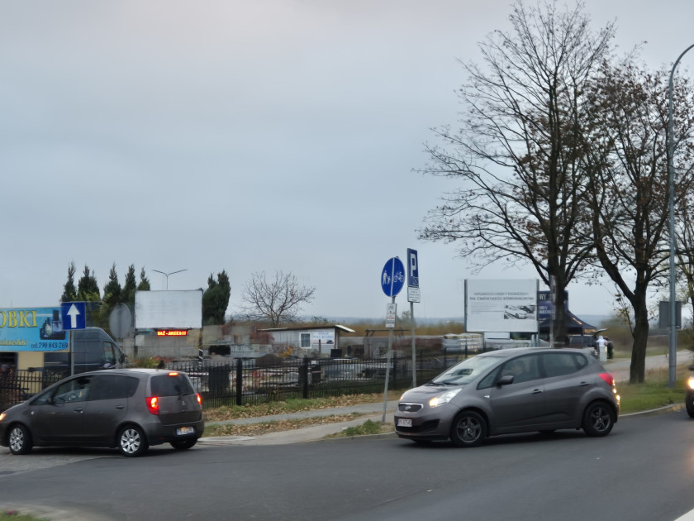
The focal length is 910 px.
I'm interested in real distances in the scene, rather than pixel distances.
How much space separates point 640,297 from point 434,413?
1849 cm

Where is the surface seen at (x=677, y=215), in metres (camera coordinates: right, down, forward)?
(12.28, -1.68, 33.10)

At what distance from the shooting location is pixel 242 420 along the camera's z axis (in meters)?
21.8

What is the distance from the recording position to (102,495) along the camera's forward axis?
34.9 feet

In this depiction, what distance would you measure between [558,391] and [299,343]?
5113 cm

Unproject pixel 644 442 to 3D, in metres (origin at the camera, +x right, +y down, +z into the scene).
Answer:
(4.75, 2.90, 14.23)

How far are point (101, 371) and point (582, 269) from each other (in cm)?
1755

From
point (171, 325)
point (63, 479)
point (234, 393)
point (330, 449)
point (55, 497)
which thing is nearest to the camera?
point (55, 497)

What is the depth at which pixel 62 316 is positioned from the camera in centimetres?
2001

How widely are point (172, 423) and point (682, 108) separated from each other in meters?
21.3

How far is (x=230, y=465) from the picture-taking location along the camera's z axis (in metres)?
13.4

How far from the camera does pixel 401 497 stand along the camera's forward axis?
32.5 ft

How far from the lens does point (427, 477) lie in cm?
1128

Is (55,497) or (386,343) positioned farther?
(386,343)

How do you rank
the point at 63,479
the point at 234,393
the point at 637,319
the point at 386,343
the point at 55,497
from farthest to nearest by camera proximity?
the point at 386,343 → the point at 637,319 → the point at 234,393 → the point at 63,479 → the point at 55,497

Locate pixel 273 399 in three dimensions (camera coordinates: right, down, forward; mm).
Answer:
(-2023, 3847, 25400)

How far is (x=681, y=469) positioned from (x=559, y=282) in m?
14.8

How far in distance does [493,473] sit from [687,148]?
71.5ft

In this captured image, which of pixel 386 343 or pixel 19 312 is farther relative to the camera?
pixel 386 343

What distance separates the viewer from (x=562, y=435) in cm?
1602

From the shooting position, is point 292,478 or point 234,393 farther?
point 234,393

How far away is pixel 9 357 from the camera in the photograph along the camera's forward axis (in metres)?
36.5

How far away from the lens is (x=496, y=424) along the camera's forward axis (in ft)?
48.2
